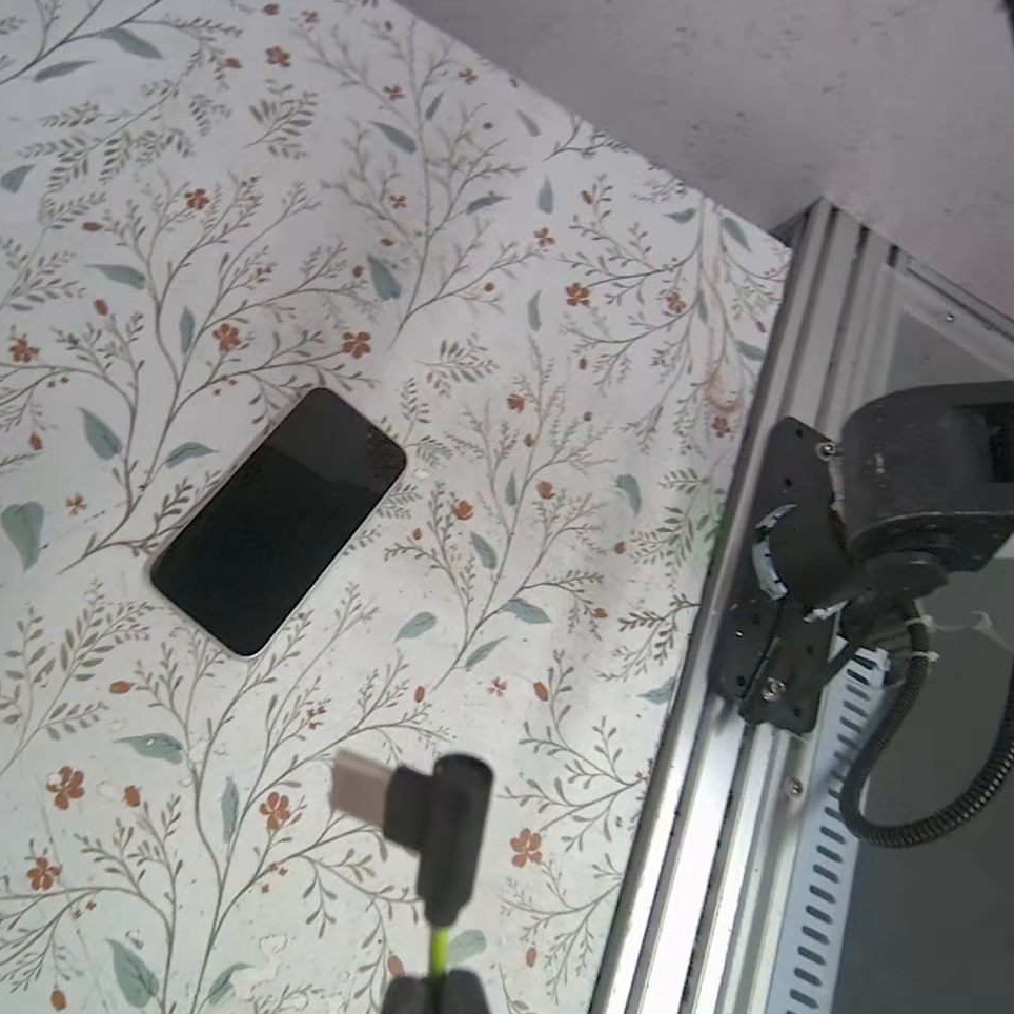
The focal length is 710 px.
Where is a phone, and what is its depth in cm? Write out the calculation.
Location: (250, 552)
Edge pixels: (195, 621), (363, 415)
Size in pixels = √((363 − 195)² + (621 − 415)²) = 266 px
Physical size ≈ 13.9 cm
Depth = focal length × physical size / size in pixels = 710 × 13.9 / 266 = 37.1 cm
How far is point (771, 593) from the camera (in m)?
0.429
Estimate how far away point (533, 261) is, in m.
0.466
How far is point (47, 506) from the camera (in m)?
0.353
